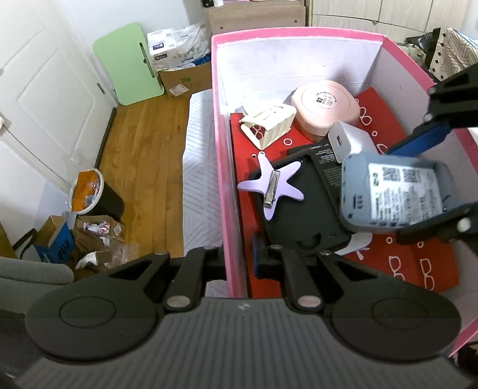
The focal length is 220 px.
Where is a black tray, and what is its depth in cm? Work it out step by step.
Position in the image: (307, 226)
Edge pixels: (263, 226), (330, 194)
Size in pixels = sqrt((330 - 263)^2 + (226 - 194)^2) = 74 px
Actual size: about 5.7 cm
Depth = focal length * actual size / size in pixels = 220 * 5.7 / 74 = 16.9 cm
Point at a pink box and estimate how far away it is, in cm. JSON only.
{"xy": [264, 64], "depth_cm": 21.5}
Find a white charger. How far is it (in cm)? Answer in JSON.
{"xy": [347, 139], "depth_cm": 18.1}
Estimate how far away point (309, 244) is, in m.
0.15
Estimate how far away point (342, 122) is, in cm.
19.1
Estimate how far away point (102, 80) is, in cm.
124.1
